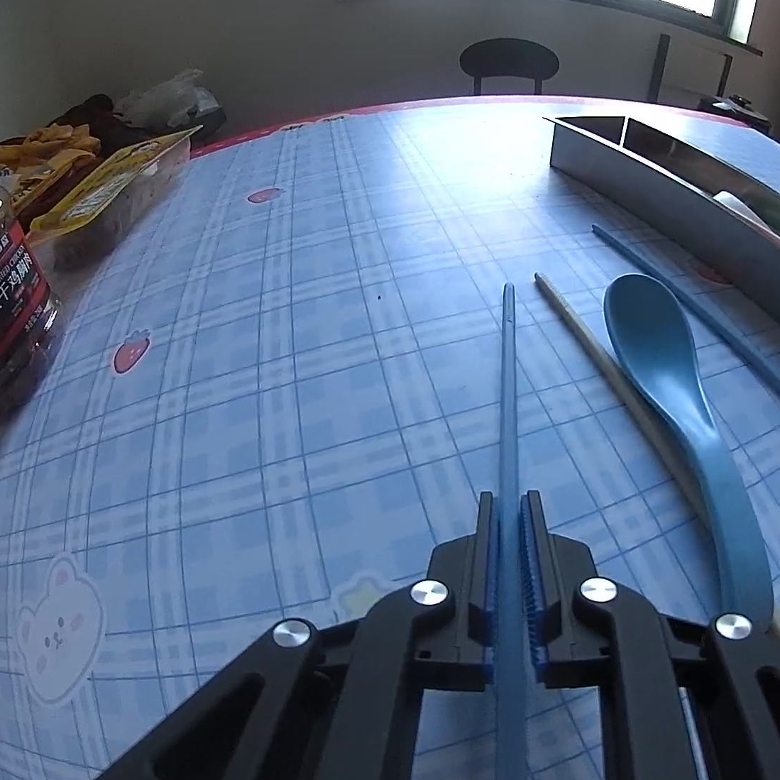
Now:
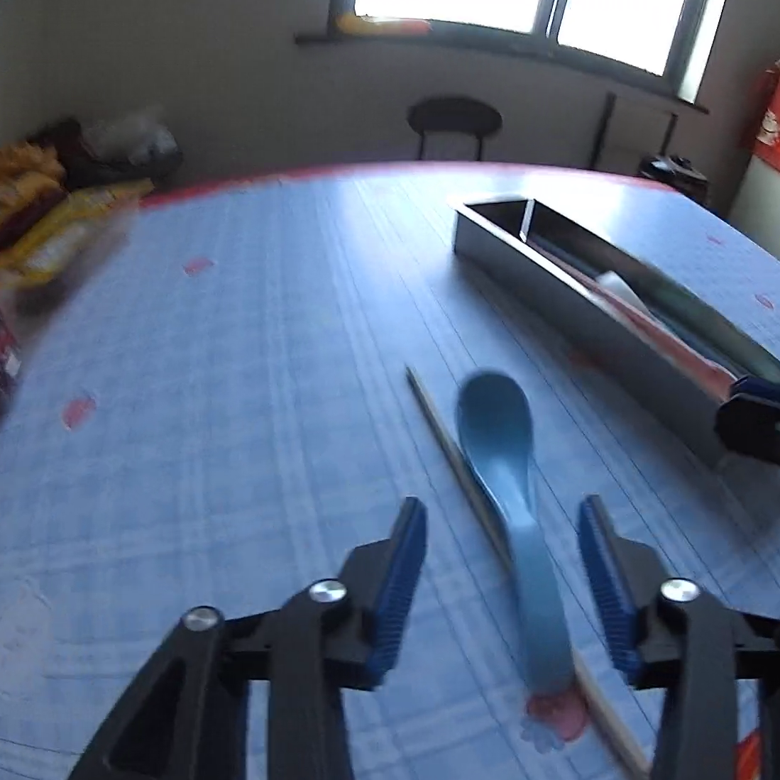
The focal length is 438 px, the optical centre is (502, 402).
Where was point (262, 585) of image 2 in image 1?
[384, 540]
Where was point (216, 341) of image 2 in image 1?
[296, 261]
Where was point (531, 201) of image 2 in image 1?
[626, 118]
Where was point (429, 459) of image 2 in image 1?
[579, 374]
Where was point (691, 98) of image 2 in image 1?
[743, 39]
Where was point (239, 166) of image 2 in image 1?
[286, 122]
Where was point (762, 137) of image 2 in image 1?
out of view
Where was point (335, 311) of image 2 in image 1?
[435, 224]
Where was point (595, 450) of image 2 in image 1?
[748, 367]
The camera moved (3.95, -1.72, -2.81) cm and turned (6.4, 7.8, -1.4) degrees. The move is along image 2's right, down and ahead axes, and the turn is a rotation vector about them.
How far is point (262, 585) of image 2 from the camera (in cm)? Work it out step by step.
Match in image 1: (384, 540)
Lens distortion: too large to triangulate
Depth by eye ≈ 13.7 cm
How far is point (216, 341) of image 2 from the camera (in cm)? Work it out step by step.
Match in image 1: (296, 261)
Lens distortion: too large to triangulate
Depth by eye ≈ 22.1 cm
